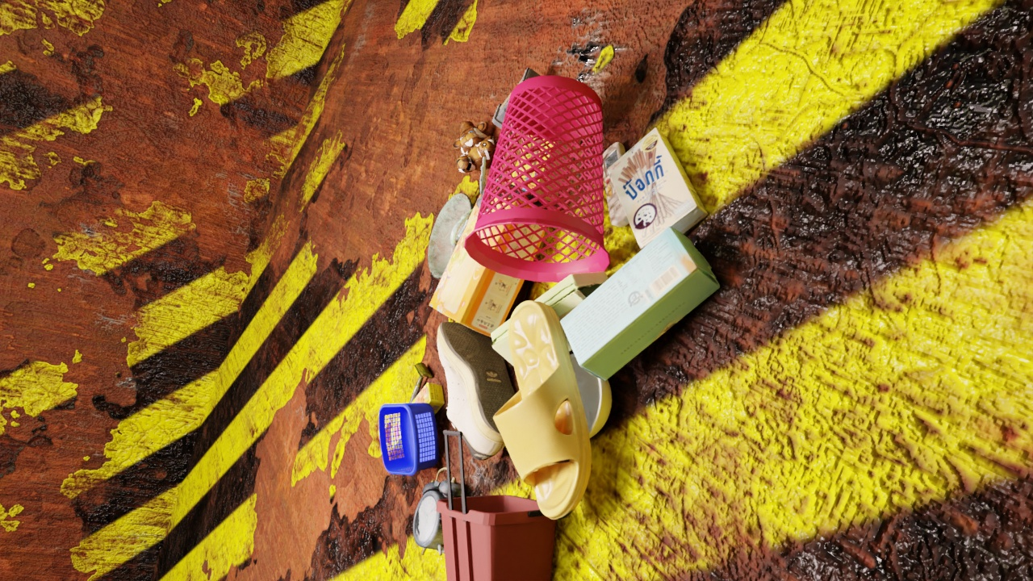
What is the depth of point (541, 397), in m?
0.832
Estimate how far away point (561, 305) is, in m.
0.939
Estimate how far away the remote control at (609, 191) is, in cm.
96.7
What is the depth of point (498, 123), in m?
1.103
